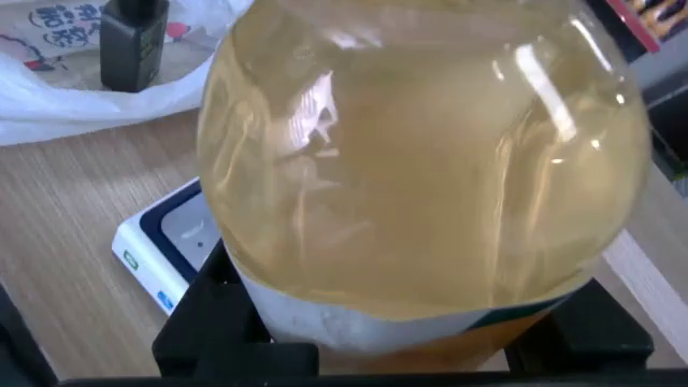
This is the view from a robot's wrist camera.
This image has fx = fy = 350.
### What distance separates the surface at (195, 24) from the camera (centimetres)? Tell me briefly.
The distance from the camera to the surface at (195, 24) is 44.8cm.

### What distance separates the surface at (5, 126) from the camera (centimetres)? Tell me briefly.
The distance from the camera to the surface at (5, 126) is 29.7cm.

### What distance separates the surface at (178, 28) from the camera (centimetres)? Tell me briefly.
The distance from the camera to the surface at (178, 28) is 44.9cm.

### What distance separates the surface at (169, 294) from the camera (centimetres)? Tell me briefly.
The distance from the camera to the surface at (169, 294) is 28.8cm.

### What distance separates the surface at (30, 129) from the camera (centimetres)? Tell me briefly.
The distance from the camera to the surface at (30, 129) is 30.5cm.

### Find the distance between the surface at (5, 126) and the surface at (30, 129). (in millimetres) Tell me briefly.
The segment joining the surface at (5, 126) and the surface at (30, 129) has a length of 16mm.

